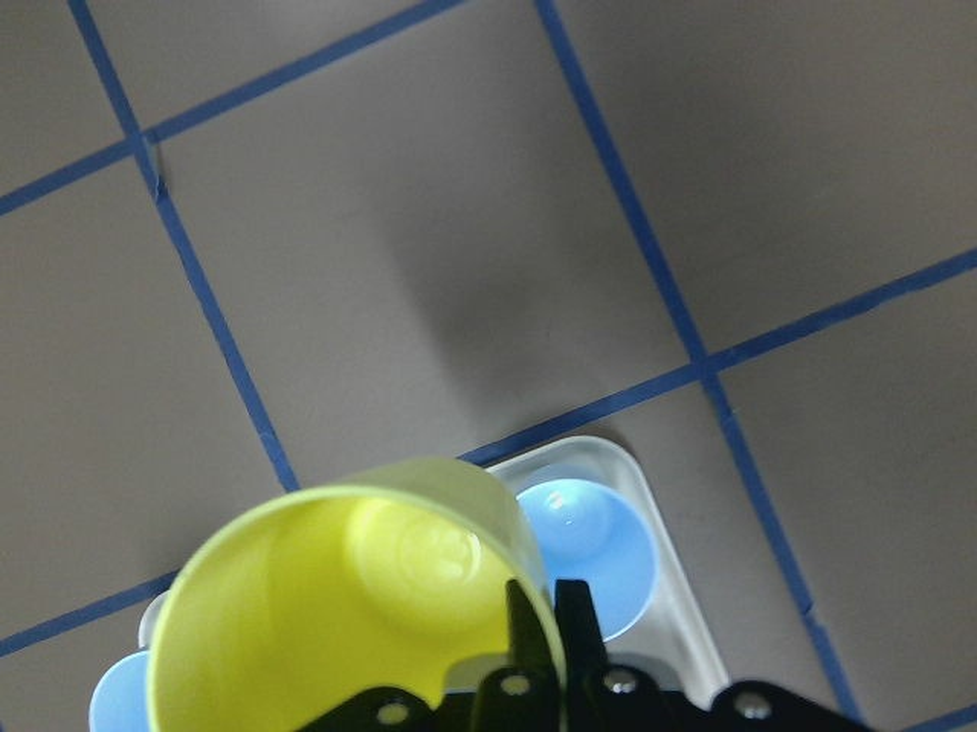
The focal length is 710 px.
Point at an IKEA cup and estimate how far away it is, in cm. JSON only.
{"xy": [361, 583], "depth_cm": 21.7}
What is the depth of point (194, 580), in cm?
14.8
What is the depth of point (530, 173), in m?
0.39
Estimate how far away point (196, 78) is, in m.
0.39
